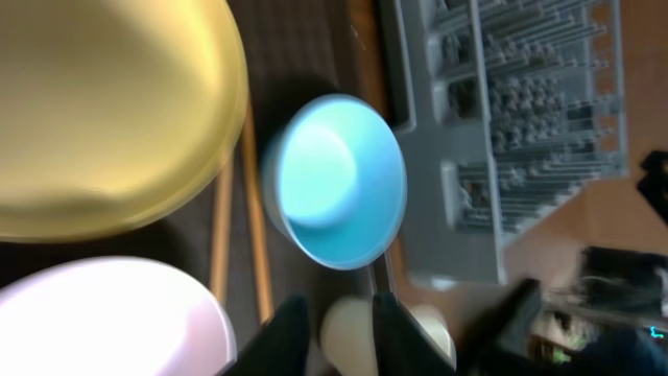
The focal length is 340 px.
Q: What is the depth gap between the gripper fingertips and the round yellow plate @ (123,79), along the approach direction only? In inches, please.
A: 5.1 in
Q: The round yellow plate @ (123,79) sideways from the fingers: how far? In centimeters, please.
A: left by 12.2 cm
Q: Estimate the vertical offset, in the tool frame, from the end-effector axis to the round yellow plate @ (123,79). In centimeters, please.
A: up by 4.3 cm
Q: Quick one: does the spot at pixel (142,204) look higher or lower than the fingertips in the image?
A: higher
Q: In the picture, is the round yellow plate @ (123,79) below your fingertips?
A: no
